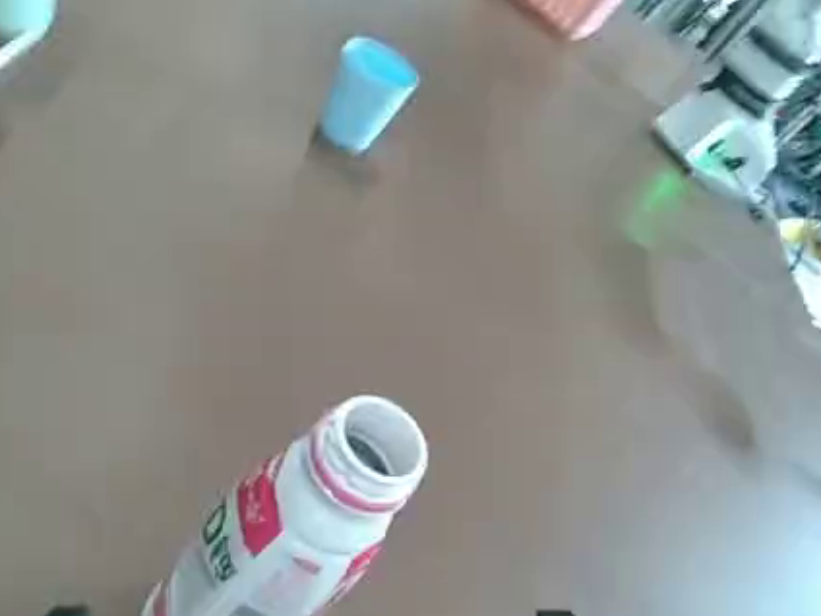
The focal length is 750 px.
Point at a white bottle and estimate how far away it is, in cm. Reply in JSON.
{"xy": [281, 551], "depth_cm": 26.8}
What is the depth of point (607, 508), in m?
0.606
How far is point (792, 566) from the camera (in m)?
0.679
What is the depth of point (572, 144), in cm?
105.3
